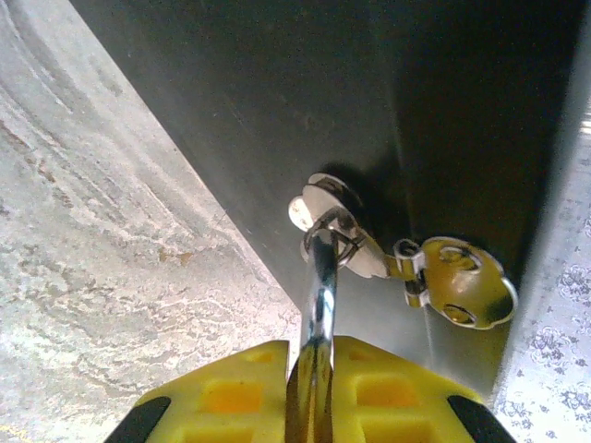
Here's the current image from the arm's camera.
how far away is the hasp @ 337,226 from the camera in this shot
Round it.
The depth of the hasp @ 337,226 is 7 cm.
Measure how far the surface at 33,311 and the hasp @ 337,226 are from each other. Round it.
A string stretched from the surface at 33,311 to the hasp @ 337,226 would measure 7 cm.
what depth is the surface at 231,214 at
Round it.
Along the camera's viewing axis, the surface at 231,214 is 11 cm out.
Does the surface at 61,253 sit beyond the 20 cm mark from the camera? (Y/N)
N.
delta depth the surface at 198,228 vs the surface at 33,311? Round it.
The offset in depth of the surface at 198,228 relative to the surface at 33,311 is 3 cm.
